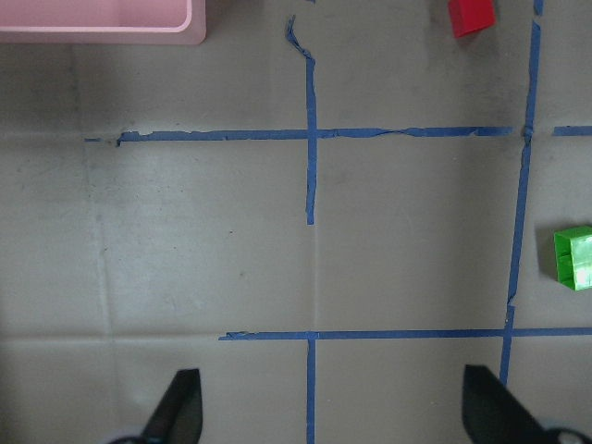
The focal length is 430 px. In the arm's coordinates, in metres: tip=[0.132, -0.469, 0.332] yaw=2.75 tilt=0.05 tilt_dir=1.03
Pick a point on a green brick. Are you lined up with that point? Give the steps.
Green brick: pixel (574, 240)
Spot straight below the gripper: (311, 230)
Gap right in the picture ≈ 0.287 m
Gap up in the picture ≈ -0.011 m
Picture right, in the arm's axes = (cos(yaw), sin(yaw)) = (cos(2.75), sin(2.75)) = (-0.924, 0.382)
Picture up, in the arm's axes = (-sin(yaw), cos(yaw)) = (-0.382, -0.924)
Move = gap right × picture right + gap up × picture up = 0.287 × (-0.924, 0.382) + (-0.011) × (-0.382, -0.924) = (-0.261, 0.120) m
Goal = tip + move = (0.132, -0.469) + (-0.261, 0.120) = (-0.129, -0.349) m
Length of the move = √((-0.261)² + 0.120²) = 0.287 m
Lined up (within 0.02 m)? 0.287 ≥ 0.02, so no
